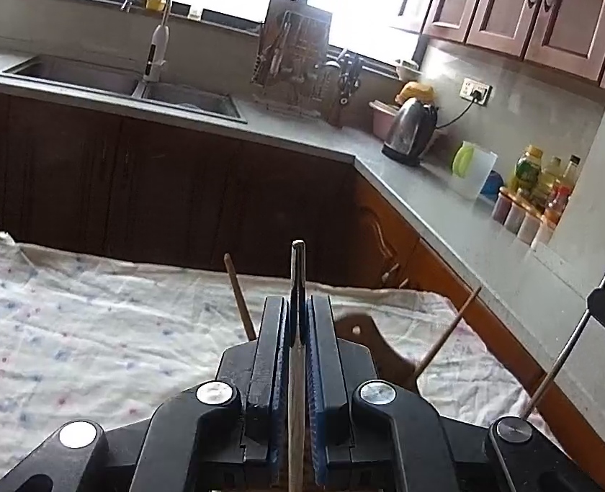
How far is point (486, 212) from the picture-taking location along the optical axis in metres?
1.281

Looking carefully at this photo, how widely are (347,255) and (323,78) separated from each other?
2.351 ft

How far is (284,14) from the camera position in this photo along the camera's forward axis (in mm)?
1468

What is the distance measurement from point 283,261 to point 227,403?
1419 millimetres

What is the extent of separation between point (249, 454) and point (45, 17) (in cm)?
188.6

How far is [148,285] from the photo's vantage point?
1.853ft

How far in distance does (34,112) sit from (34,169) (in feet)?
0.583

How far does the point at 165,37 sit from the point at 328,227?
898 millimetres

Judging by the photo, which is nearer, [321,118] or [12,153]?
[12,153]

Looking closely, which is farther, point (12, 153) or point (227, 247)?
point (227, 247)

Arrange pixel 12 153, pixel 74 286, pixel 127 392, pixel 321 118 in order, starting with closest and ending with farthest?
pixel 127 392
pixel 74 286
pixel 12 153
pixel 321 118

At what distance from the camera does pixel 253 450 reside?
7.3cm

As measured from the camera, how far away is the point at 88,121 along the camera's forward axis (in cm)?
110.9

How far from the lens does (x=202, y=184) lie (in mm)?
1302

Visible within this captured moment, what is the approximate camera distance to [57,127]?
1.088m

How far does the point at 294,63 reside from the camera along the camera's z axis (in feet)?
5.091

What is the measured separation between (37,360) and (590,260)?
1080 millimetres

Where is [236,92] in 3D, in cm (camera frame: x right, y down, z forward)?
(-26.6, -61.5, 170.6)

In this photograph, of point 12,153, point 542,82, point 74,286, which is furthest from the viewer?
point 542,82

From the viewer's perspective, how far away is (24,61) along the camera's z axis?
1232mm

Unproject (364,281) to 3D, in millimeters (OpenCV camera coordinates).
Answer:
(171, 100, 1236)

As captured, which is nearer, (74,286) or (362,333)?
(362,333)

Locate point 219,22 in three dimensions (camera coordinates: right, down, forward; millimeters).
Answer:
(-350, -931, 1677)
